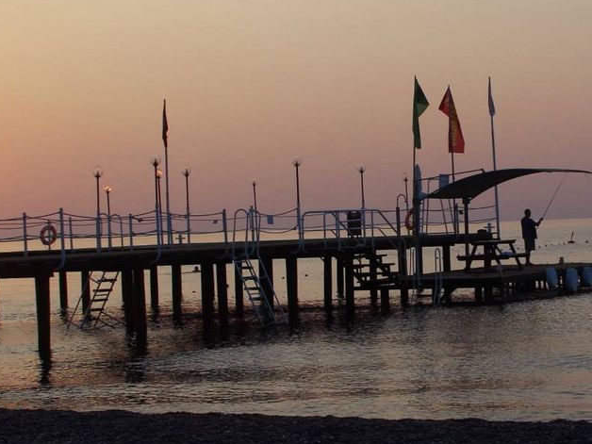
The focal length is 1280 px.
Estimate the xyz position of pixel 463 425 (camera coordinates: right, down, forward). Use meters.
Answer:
(2.00, 2.44, 15.24)

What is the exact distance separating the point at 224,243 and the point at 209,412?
2049 cm

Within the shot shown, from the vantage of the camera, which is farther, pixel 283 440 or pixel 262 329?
pixel 262 329

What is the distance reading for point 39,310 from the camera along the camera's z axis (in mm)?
31464

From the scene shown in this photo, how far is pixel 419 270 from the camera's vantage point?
44169mm

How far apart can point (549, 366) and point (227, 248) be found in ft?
48.0

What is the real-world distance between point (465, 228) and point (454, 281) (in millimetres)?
4765

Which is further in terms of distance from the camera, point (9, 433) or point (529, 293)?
point (529, 293)

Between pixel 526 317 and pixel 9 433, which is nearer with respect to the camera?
pixel 9 433

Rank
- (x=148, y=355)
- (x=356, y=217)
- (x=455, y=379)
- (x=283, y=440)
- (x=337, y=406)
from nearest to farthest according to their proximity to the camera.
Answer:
(x=283, y=440), (x=337, y=406), (x=455, y=379), (x=148, y=355), (x=356, y=217)

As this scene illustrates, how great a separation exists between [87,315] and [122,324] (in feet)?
3.88

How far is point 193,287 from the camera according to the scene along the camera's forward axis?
246 ft

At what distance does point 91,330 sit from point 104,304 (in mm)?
1428

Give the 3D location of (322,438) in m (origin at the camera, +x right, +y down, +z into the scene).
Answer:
(0.30, 2.38, 14.13)

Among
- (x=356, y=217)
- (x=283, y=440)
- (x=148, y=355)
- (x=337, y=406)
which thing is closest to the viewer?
(x=283, y=440)

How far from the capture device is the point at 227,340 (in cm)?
3499

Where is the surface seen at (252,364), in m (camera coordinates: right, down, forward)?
(-0.95, 3.16, 28.79)

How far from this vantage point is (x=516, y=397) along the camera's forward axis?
70.0ft

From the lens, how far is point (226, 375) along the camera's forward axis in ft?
86.5

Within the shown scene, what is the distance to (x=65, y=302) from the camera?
156 ft

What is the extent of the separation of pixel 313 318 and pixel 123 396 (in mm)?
19615

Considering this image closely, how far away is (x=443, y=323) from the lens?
38.2 meters

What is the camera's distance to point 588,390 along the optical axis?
22.0m
